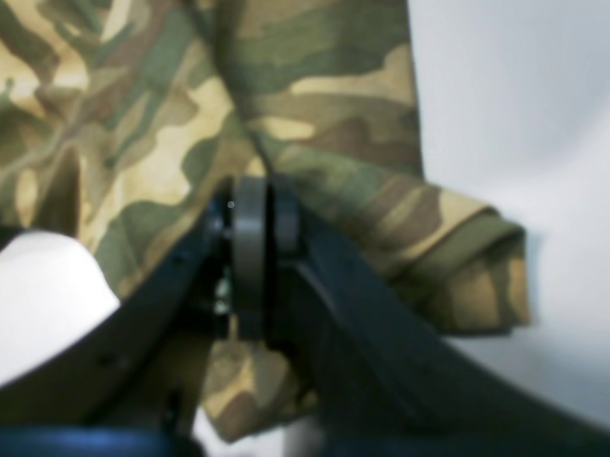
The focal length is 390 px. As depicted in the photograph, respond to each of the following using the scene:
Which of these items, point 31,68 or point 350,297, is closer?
point 350,297

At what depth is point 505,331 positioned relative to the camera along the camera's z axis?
0.11 meters

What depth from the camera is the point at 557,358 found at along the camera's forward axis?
0.11m

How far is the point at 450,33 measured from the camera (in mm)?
116

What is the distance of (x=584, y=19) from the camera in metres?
0.11

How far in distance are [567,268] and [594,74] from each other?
5.1 centimetres

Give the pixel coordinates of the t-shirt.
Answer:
[146, 113]

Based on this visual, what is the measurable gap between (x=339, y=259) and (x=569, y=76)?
8.1cm

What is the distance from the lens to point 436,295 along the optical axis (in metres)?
0.11

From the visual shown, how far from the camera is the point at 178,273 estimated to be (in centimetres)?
7.7

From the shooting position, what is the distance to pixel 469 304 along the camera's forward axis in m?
0.11

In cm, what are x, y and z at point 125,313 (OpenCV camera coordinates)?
(-3.2, 1.5, 6.5)

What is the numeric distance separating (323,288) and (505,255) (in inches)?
2.33

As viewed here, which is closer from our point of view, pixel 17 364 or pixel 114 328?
pixel 114 328

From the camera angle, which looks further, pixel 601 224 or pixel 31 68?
pixel 31 68

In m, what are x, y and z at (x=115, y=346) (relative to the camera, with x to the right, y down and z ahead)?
(-0.030, 0.018, 0.058)

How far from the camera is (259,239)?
0.289 ft
